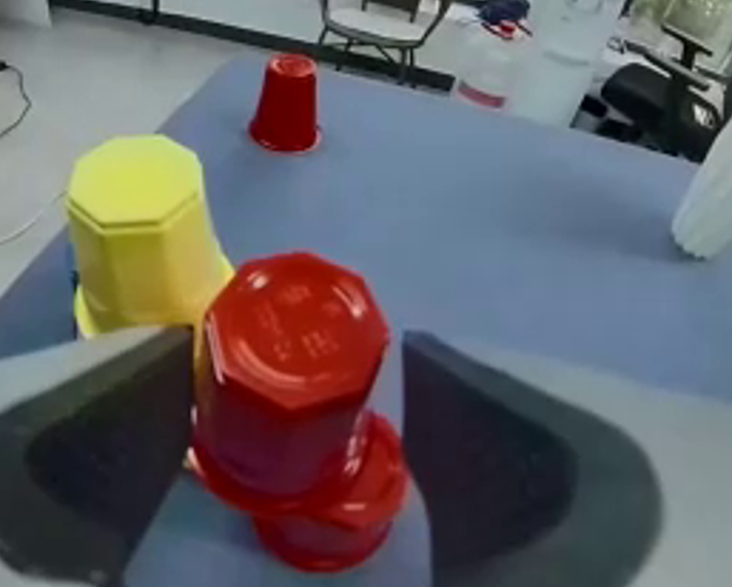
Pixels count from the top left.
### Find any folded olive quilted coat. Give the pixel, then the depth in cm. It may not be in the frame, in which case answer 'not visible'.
not visible

